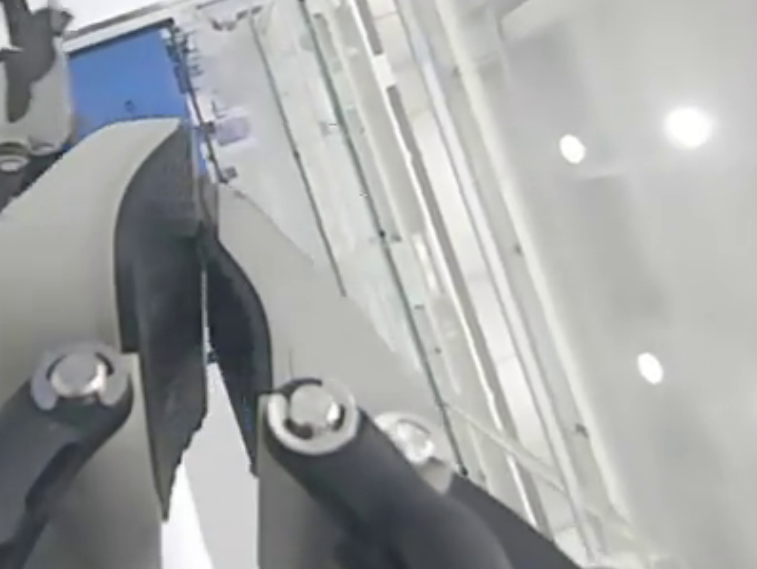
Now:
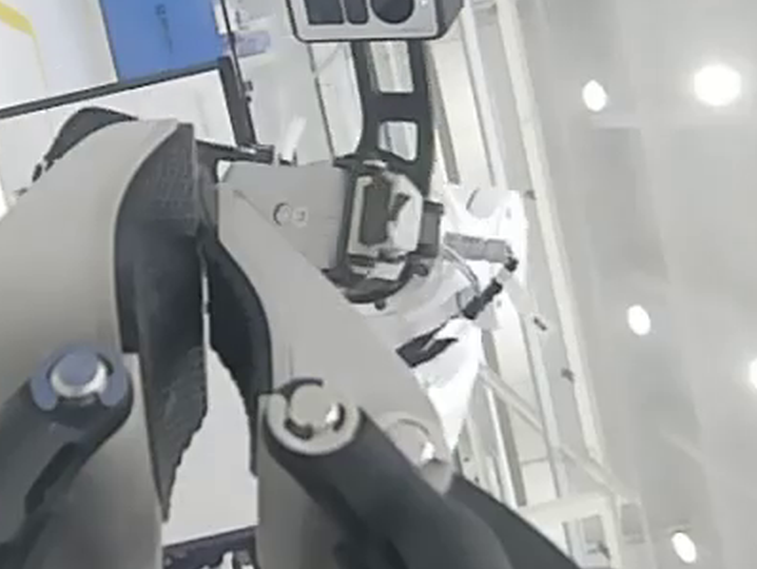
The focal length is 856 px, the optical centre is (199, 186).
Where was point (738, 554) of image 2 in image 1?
out of view
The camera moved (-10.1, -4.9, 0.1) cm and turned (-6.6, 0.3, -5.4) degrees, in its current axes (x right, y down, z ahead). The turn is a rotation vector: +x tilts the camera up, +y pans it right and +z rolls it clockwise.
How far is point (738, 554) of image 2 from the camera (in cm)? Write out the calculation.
In image 1: out of view, so can't triangulate
Depth by eye ≈ 418.7 cm
